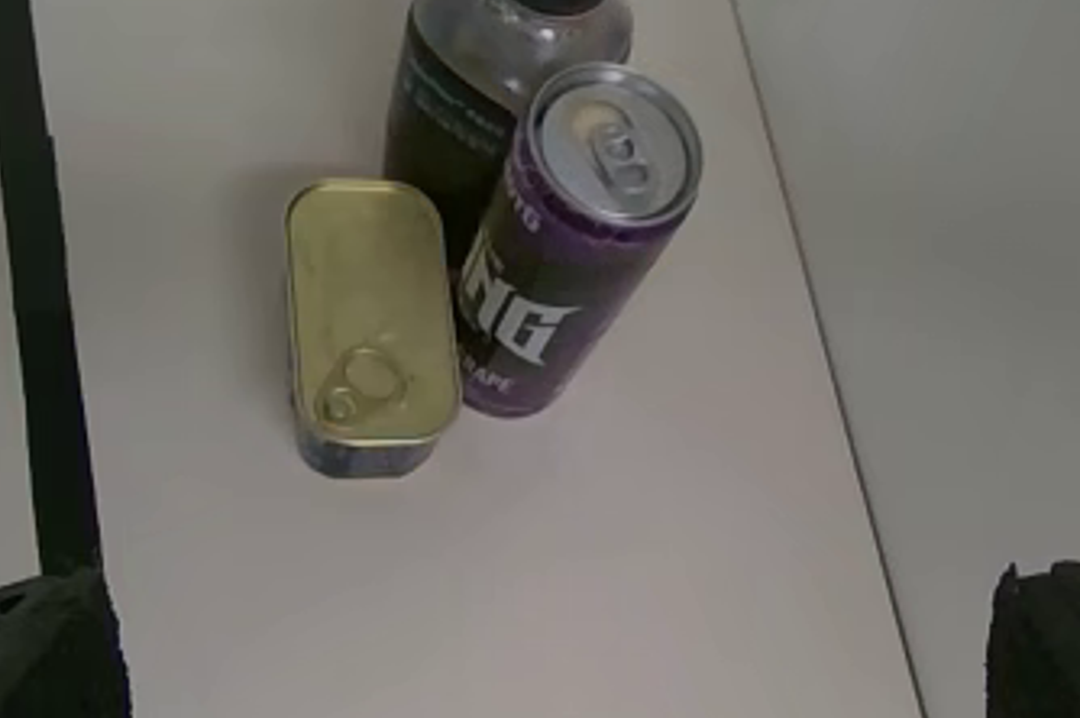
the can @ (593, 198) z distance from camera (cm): 36.7
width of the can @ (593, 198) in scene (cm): 5.2
